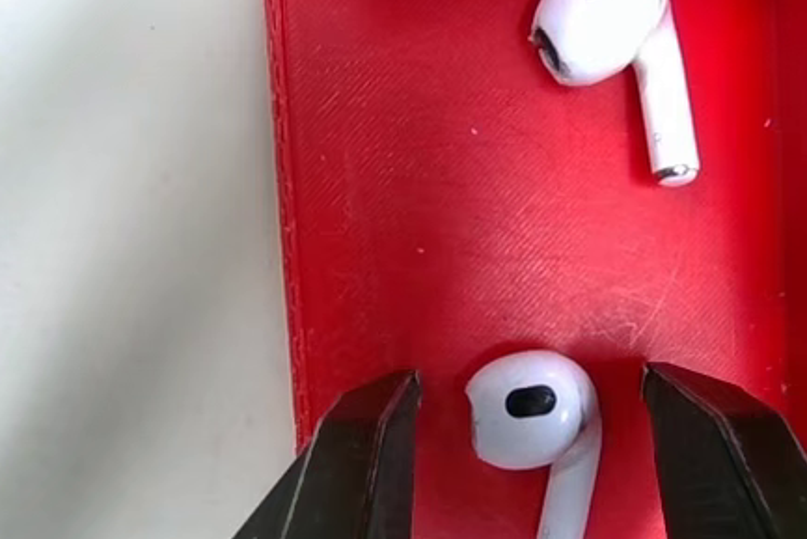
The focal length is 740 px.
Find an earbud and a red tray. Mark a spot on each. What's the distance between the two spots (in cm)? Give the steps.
Earbud: pixel (602, 17), depth ≈ 10.0 cm
Red tray: pixel (474, 213), depth ≈ 11.1 cm
Difference in the image plane ≈ 3.1 cm
Depth difference = 11.1 − 10.0 = 1.1 cm
Straight-line distance = √(difference in the image plane² + depth difference²) = √(3.1² + 1.1²) = 3.3 cm
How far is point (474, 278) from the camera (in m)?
0.111
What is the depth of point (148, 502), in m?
0.116
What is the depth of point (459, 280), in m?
0.111
